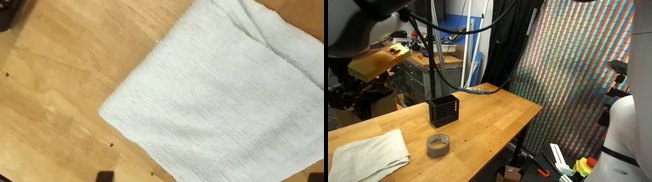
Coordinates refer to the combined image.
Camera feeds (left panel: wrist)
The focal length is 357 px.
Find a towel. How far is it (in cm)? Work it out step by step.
Pixel: (230, 108)
Endpoints: (174, 178), (305, 32)
Size in pixels = sqrt((305 - 174)^2 + (178 - 32)^2) = 196 px
Physical size ≈ 22.4 cm
Distance = focal length * physical size / size in pixels = 357 * 22.4 / 196 = 40.8 cm
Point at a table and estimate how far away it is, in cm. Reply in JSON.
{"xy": [60, 79], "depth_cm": 44.0}
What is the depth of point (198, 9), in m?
0.368
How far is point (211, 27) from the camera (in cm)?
37.2
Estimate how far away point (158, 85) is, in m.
0.409
